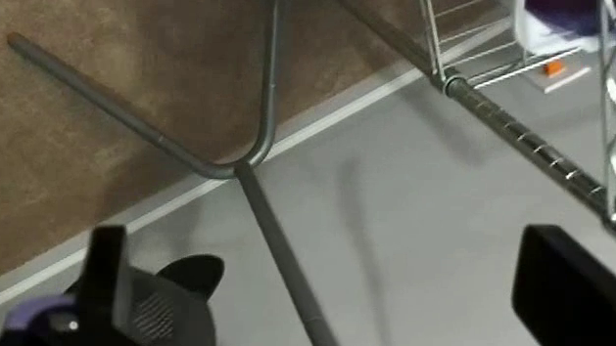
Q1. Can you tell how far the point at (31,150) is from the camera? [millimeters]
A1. 1374 millimeters.

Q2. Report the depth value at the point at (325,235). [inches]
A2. 47.2 inches, roughly.

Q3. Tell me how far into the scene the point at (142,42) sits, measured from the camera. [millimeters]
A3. The camera is 1351 millimeters from the point at (142,42).

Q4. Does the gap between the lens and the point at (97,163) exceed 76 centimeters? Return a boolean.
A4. True

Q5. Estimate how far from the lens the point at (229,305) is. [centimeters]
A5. The camera is 115.9 centimeters from the point at (229,305).

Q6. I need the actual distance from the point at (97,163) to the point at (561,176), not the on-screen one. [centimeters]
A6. About 102.5 centimeters apart.

